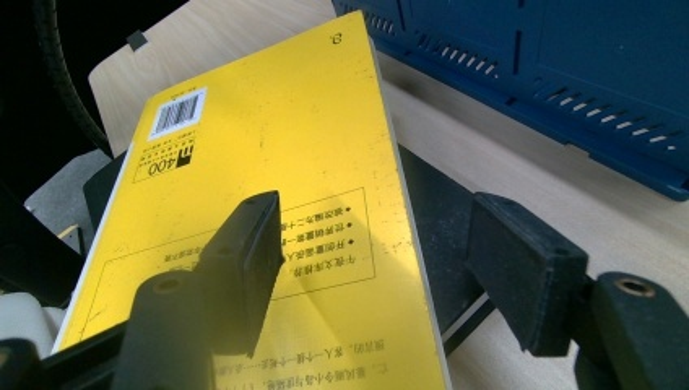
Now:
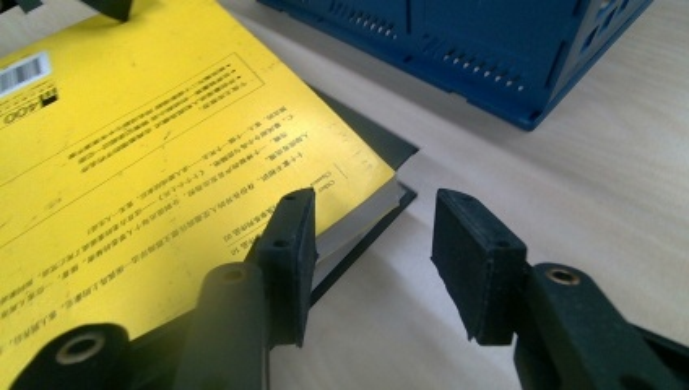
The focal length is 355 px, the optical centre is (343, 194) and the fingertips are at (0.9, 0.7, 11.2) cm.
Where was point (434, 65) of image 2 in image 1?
[546, 111]
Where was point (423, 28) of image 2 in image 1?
[534, 70]
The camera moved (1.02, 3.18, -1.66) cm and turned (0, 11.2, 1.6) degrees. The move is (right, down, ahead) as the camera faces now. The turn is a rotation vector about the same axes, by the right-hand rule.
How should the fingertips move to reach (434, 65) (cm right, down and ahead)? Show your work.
Same point in image 1: (546, 111)
Lens distortion: small
Corrected for the turn = (546, 111) rotated by (0, -11.2, -1.6) degrees = (460, 114)
Shift in y = 114 - 65 = 49 px
Pixels from centre = 114 - 194 = -80 px
Depth = (focal length * move down - pixels from centre * move ahead) / shift = (355 * 3.18 - (-80) * (-1.66)) / 49 = (1128.9 - 132.8) / 49 = 996.1 / 49 = 20.3 cm
Right of the camera = (x - centre x) * depth / focal length = (434 - 343) * 20.3 / 355 = 5.2 cm
Down from the camera = (y - centre y) * depth / focal length = (65 - 194) * 20.3 / 355 = -7.4 cm
Offset = (right, down, depth) - fingertips = (5.2, -7.4, 20.3) - (0.9, 0.7, 11.2) = (4.3, -8.1, 9.1) cm
Between the fingers? no
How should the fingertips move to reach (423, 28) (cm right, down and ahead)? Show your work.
Same point in image 1: (534, 70)
Lens distortion: small
Corrected for the turn = (534, 70) rotated by (0, -11.2, -1.6) degrees = (449, 76)
Shift in y = 76 - 28 = 48 px
Pixels from centre = 76 - 194 = -118 px
Depth = (focal length * move down - pixels from centre * move ahead) / shift = (355 * 3.18 - (-118) * (-1.66)) / 48 = (1128.9 - 195.88) / 48 = 933.02 / 48 = 19.4 cm
Right of the camera = (x - centre x) * depth / focal length = (423 - 343) * 19.4 / 355 = 4.4 cm
Down from the camera = (y - centre y) * depth / focal length = (28 - 194) * 19.4 / 355 = -9.1 cm
Offset = (right, down, depth) - fingertips = (4.4, -9.1, 19.4) - (0.9, 0.7, 11.2) = (3.5, -9.8, 8.2) cm
Between the fingers? no
